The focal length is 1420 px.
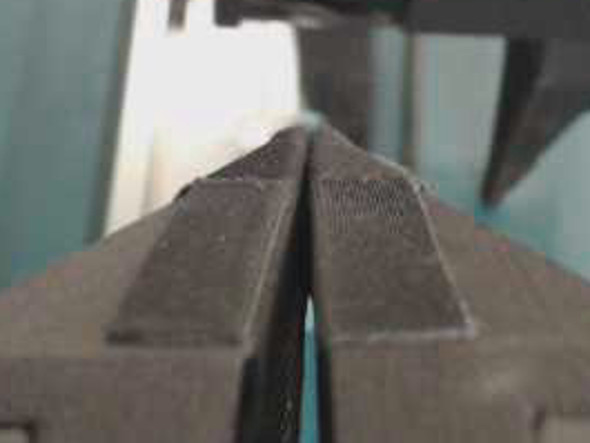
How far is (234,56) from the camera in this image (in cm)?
51.1

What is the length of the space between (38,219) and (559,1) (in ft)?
0.66

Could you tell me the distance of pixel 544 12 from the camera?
377 millimetres

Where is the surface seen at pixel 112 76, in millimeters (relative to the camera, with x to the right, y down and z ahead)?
(-67, -53, 524)

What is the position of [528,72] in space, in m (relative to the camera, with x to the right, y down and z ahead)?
(0.070, -0.045, 0.423)

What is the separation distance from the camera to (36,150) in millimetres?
502

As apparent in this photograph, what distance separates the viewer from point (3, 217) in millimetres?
483

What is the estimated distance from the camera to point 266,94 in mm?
501

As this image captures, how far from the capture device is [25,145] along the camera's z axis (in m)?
0.50

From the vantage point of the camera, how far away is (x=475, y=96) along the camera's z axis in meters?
0.53

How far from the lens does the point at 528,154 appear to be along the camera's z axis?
0.45 meters

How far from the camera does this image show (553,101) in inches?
16.73

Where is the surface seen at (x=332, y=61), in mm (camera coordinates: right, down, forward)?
(14, -57, 506)
